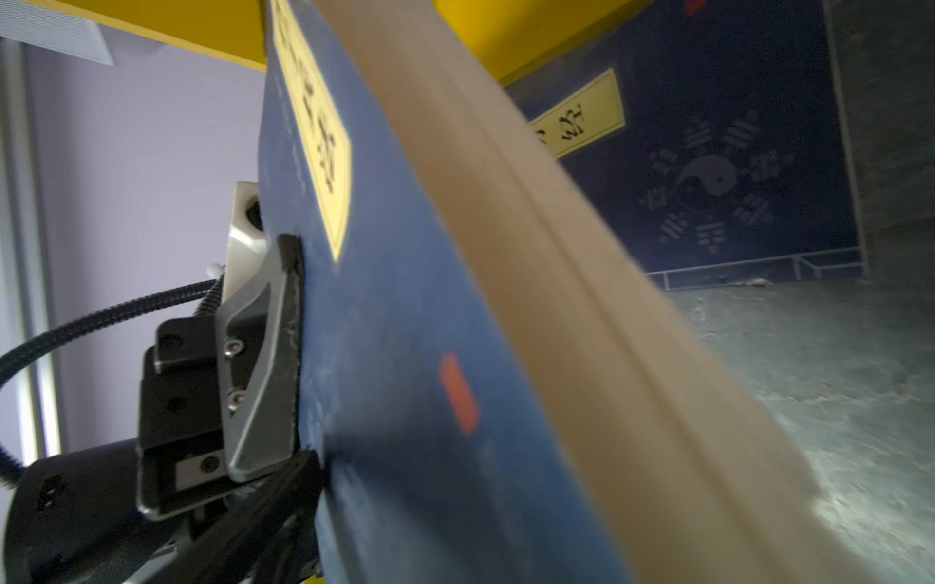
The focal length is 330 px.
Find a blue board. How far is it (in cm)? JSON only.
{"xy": [716, 183], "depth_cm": 15.0}
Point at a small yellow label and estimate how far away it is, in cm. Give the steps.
Location: (586, 116)
Edges: (570, 96), (599, 137)
Apparent size = √((599 - 570)² + (137 - 96)²) = 50 px
Physical size ≈ 3.2 cm
Depth = focal length × physical size / apparent size = 330 × 3.2 / 50 = 21.1 cm
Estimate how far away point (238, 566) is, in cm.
6.6
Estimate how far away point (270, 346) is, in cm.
10.6
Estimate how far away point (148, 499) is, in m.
0.12
